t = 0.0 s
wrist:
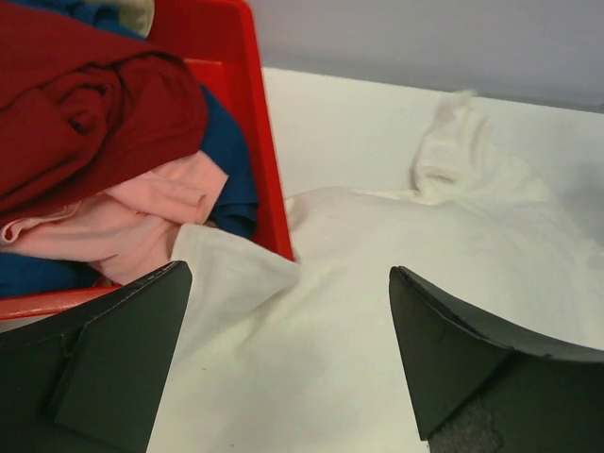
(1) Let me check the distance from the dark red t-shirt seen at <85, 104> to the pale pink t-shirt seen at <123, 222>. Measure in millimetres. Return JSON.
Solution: {"answer_mm": 82}
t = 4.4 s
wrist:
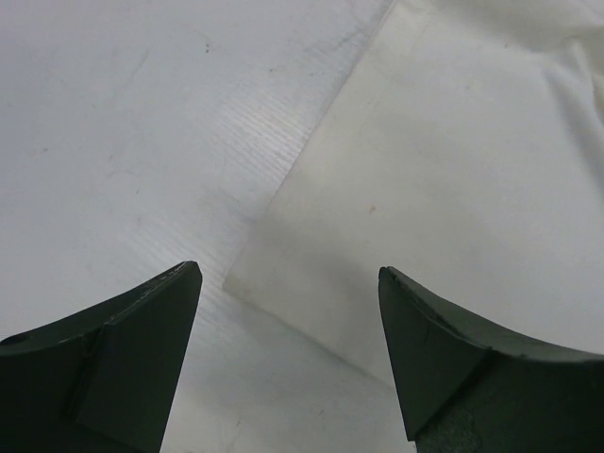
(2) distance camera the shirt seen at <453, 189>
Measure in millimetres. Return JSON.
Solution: {"answer_mm": 207}
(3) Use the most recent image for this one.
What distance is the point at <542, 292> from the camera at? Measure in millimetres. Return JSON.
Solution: {"answer_mm": 207}
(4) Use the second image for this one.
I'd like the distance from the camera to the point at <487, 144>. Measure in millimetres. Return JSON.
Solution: {"answer_mm": 206}
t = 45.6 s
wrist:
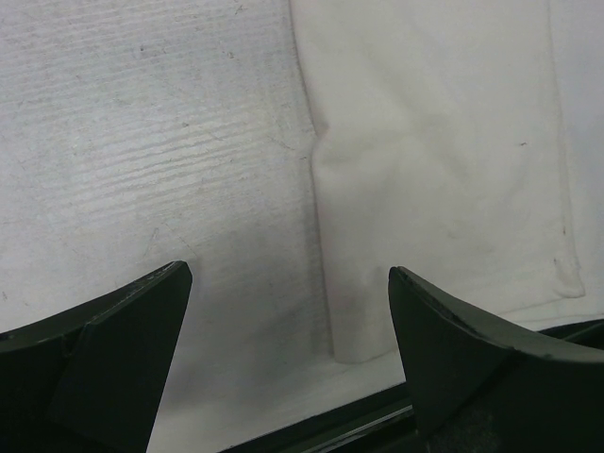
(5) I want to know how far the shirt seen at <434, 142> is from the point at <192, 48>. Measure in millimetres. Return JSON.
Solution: {"answer_mm": 118}
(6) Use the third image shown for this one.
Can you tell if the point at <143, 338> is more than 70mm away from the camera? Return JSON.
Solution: {"answer": true}
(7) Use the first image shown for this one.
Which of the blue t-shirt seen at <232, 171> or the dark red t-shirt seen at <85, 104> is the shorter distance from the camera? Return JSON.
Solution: {"answer": "dark red t-shirt"}
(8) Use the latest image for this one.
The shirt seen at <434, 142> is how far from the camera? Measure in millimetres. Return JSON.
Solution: {"answer_mm": 178}
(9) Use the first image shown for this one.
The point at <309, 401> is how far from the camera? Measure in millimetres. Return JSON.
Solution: {"answer_mm": 334}
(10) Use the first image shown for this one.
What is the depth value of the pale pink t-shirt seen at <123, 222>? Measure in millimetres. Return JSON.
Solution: {"answer_mm": 257}
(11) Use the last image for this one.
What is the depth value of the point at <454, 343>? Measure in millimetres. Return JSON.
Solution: {"answer_mm": 87}
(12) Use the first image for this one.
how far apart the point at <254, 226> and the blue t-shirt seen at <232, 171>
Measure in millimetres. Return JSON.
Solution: {"answer_mm": 51}
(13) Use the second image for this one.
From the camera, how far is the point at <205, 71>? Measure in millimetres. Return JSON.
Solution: {"answer_mm": 206}
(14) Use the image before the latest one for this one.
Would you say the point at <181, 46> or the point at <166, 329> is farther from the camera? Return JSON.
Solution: {"answer": "point at <181, 46>"}
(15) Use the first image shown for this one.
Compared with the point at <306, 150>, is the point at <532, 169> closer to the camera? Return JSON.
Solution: {"answer": false}
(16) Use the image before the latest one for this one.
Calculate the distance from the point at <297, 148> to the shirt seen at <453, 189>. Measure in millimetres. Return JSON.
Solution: {"answer_mm": 90}
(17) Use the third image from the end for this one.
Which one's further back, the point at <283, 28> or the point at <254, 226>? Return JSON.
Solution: {"answer": "point at <283, 28>"}
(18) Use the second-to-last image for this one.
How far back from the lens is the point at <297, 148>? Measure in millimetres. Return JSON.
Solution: {"answer_mm": 207}
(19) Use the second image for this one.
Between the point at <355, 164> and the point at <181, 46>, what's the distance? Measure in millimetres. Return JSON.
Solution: {"answer_mm": 118}
